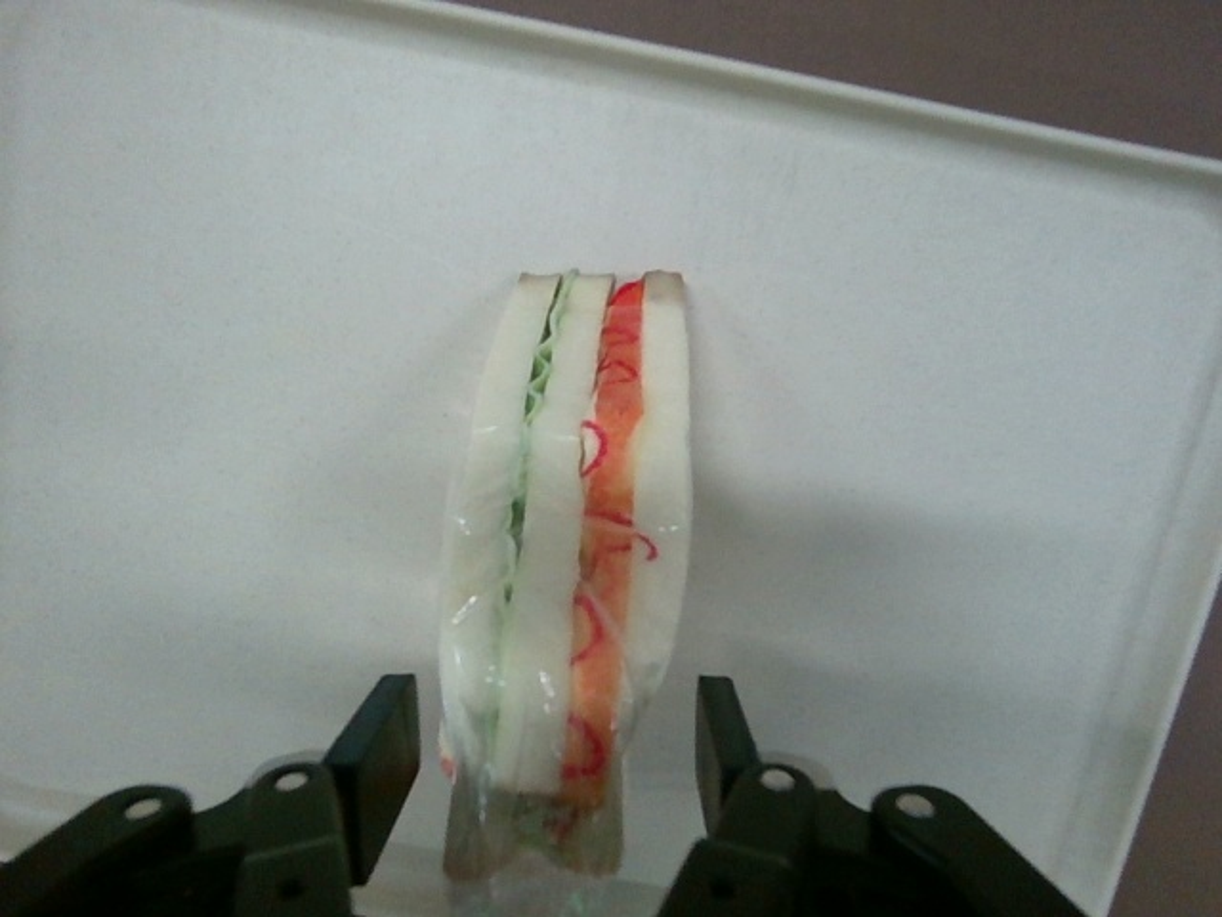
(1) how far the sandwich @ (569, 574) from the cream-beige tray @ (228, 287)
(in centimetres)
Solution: I'd say 13 cm.
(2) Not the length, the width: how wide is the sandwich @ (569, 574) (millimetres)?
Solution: 50 mm, roughly.
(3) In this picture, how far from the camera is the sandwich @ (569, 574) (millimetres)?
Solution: It's 147 mm away.
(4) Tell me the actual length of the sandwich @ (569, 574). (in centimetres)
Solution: Maybe 14 cm.
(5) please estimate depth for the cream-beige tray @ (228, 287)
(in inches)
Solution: I'd say 8 in.
